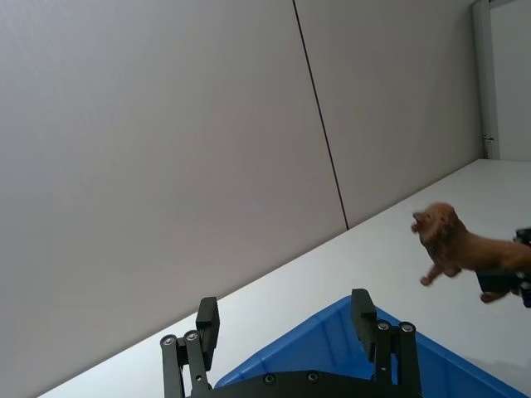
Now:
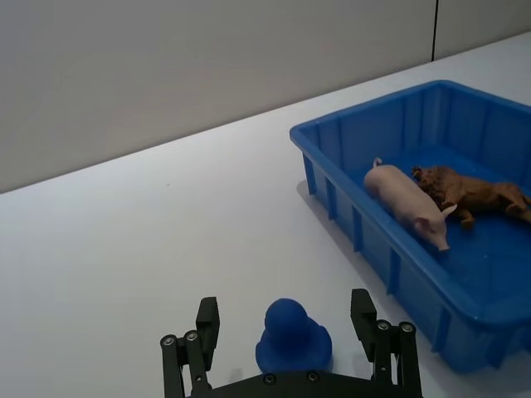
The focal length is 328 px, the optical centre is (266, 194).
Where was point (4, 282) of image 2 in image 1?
out of view
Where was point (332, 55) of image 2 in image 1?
[256, 245]
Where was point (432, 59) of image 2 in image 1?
[347, 228]
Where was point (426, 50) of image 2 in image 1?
[340, 223]
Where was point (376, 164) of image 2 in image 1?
out of view
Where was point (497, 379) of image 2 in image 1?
out of view
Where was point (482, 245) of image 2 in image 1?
out of view
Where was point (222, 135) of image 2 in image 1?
[155, 354]
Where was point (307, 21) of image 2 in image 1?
[228, 223]
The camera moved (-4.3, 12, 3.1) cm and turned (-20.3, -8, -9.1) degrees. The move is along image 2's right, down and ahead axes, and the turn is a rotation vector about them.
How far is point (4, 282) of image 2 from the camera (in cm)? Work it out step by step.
In image 1: out of view, so can't triangulate
Estimated depth ≈ 33.0 cm
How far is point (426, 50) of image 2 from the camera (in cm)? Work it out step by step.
In image 1: (340, 223)
Lens distortion: small
Corrected for the turn = (340, 223) rotated by (20.3, 8, 9.1) degrees = (397, 120)
Disparity in y = 120 - 50 = 70 px
Pixels from centre = 120 - 194 = -74 px
Depth = (focal length × move down - pixels from centre × move ahead) / disparity = (328 × 12 - (-74) × 3.1) / 70 = (3936 - (-229.4)) / 70 = 4165.4 / 70 = 59.5 cm
